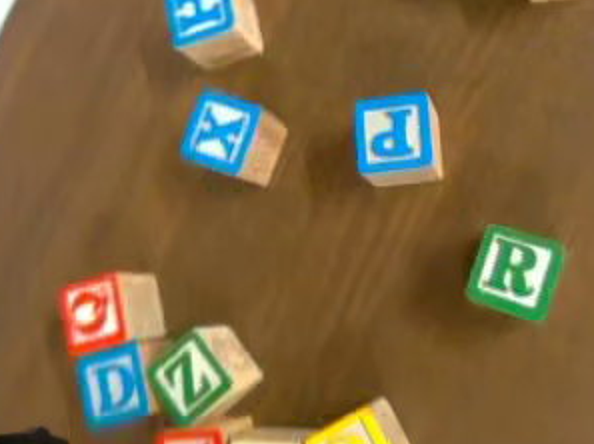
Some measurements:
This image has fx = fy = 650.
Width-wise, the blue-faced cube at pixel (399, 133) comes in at 3.3 cm.
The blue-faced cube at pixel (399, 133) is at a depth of 25.7 cm.
